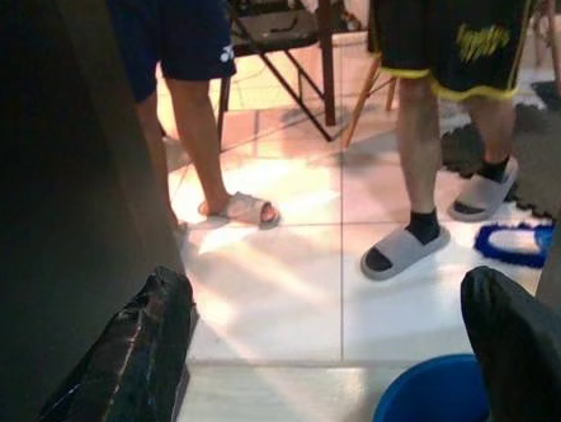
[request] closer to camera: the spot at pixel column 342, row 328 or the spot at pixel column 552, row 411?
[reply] The spot at pixel column 552, row 411
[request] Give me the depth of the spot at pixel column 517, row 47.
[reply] Roughly 1063mm
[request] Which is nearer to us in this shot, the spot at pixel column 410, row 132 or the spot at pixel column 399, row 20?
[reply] The spot at pixel column 399, row 20
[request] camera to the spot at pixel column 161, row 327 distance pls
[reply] Roughly 85mm
